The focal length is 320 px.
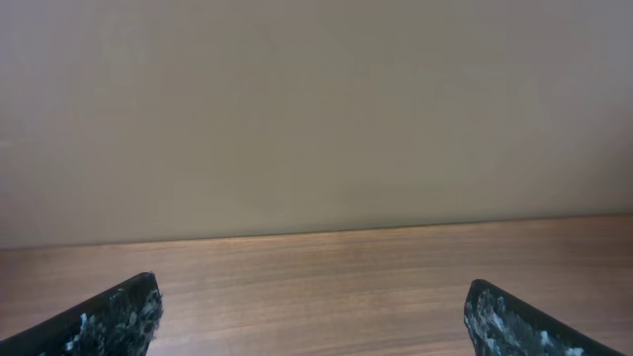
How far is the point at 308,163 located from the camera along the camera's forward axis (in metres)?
0.549

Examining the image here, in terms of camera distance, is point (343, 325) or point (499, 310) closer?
point (499, 310)

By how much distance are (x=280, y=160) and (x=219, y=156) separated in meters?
0.099

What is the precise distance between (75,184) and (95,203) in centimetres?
4.7

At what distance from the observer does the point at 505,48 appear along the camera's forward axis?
0.451 metres

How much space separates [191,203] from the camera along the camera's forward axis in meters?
0.577

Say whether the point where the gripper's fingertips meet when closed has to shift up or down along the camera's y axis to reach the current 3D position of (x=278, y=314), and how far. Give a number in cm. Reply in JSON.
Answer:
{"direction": "down", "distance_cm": 19.0}

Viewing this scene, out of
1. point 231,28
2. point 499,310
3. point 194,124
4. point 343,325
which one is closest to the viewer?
point 499,310

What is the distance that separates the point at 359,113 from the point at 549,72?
0.973ft

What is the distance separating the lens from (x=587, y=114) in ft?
1.791

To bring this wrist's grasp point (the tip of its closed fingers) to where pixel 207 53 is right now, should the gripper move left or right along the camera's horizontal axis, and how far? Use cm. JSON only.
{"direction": "left", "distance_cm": 14.0}

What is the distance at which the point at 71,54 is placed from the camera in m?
0.390

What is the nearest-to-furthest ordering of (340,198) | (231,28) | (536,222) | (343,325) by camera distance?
1. (231,28)
2. (343,325)
3. (340,198)
4. (536,222)

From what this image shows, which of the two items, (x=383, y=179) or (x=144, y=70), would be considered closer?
(x=144, y=70)

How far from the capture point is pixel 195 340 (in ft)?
1.607

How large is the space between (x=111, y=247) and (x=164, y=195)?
0.172m

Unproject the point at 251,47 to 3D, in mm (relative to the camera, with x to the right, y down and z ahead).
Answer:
(-84, -168, 411)

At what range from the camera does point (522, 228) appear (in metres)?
0.684

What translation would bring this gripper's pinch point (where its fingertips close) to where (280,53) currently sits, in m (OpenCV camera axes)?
(-0.047, -0.198, 0.325)

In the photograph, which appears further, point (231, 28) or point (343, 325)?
point (343, 325)

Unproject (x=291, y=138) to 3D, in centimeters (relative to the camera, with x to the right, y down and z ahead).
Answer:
(-4.1, -6.4, 51.2)

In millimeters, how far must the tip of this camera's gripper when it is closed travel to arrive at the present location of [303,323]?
466

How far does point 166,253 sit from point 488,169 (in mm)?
631

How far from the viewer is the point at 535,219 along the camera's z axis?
70.7 centimetres

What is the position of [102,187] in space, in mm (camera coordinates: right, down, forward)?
(-356, 14, 527)

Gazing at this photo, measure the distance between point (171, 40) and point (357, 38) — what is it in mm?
234

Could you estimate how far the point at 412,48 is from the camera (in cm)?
43.5
